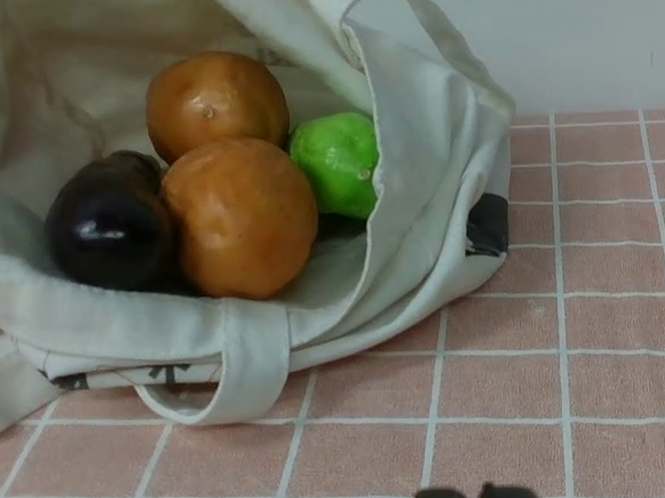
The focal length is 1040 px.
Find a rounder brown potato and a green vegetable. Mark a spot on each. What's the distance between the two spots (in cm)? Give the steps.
Rounder brown potato: pixel (216, 104), depth ≈ 41.6 cm
Green vegetable: pixel (340, 164), depth ≈ 41.4 cm
Offset across the image ≈ 5.5 cm
Depth offset = 41.6 - 41.4 = 0.2 cm
Straight-line distance = √(offset across the image² + depth offset²) = √(5.5² + 0.2²) = 5.5 cm
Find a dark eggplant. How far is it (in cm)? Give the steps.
Location: (109, 224)
Opposite edges: (44, 230), (172, 219)
Size in the image = √((172 - 44)² + (230 - 219)²) = 128 px
Real size ≈ 4.3 cm
Depth = focal length · real size / size in the image = 1040 · 4.3 / 128 = 34.9 cm
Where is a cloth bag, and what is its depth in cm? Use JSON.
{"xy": [20, 81], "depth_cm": 41.4}
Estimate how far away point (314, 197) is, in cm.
41.4
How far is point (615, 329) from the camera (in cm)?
39.4
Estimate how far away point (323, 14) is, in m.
0.411
